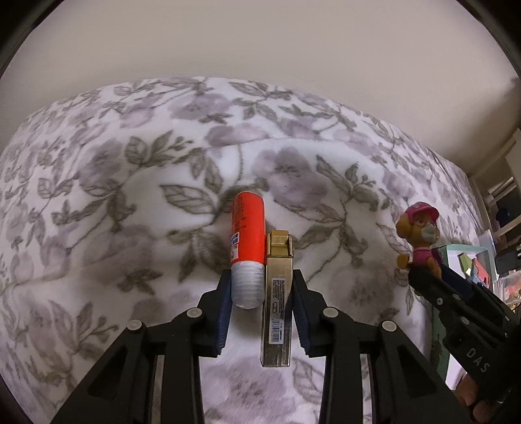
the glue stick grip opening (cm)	2.0
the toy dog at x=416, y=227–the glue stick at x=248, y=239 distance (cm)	13.2
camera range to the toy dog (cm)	12.3
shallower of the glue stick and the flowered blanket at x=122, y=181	glue stick
